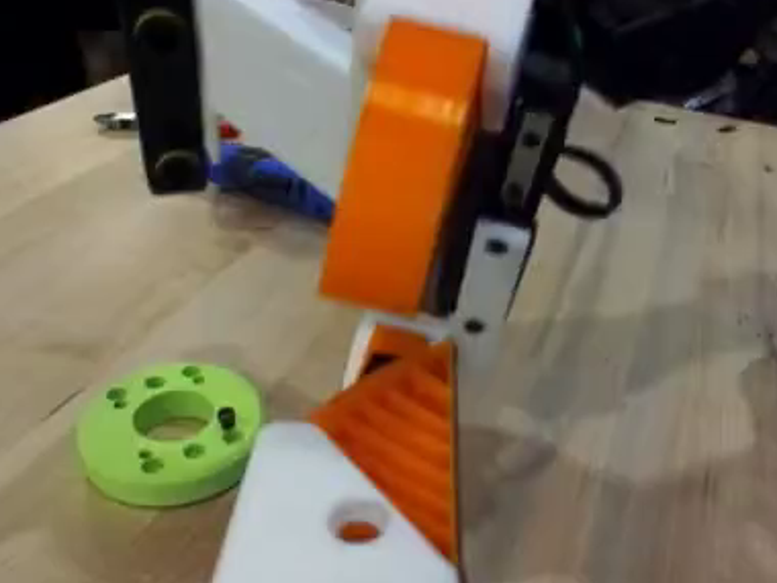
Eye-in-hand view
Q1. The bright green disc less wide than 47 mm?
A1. Nope.

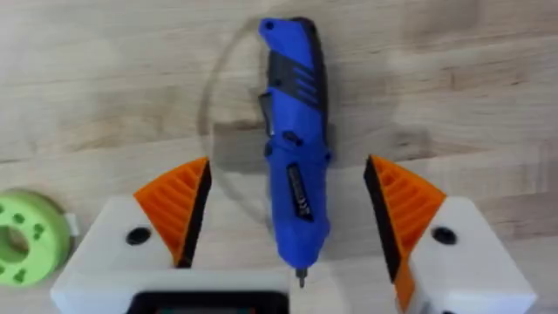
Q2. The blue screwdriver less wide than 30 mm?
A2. Nope.

